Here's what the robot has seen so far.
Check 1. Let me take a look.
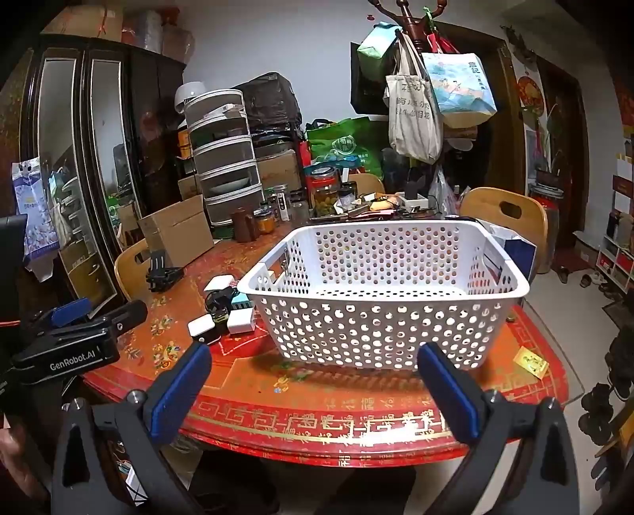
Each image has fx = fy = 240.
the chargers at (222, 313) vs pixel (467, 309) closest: pixel (467, 309)
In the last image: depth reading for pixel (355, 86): 89.7 centimetres
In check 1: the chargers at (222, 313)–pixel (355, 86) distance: 113.4 centimetres
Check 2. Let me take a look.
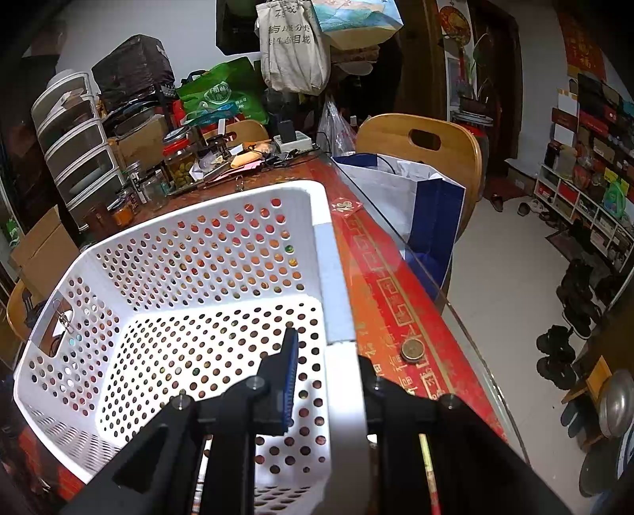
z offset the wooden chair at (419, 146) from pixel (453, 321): 35.9 centimetres
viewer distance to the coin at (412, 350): 19.6 centimetres
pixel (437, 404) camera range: 6.6 centimetres
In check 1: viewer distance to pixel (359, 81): 87.8 centimetres
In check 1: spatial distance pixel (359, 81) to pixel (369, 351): 118.0 centimetres
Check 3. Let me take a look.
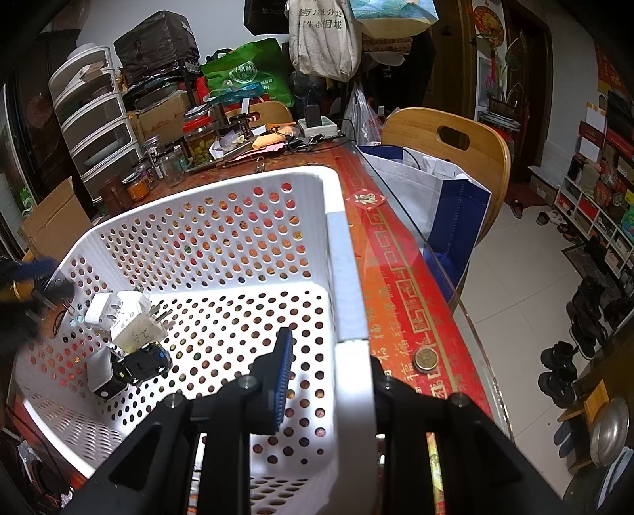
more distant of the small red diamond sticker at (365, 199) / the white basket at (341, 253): the small red diamond sticker
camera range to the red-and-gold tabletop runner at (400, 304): 23.3 centimetres
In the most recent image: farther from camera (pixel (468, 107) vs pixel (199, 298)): pixel (468, 107)
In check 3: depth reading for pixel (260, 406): 7.2 centimetres
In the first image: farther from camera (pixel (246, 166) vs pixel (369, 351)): pixel (246, 166)
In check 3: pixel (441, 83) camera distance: 135.0 centimetres
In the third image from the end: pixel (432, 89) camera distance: 67.4 centimetres
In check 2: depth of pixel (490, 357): 86.7 centimetres
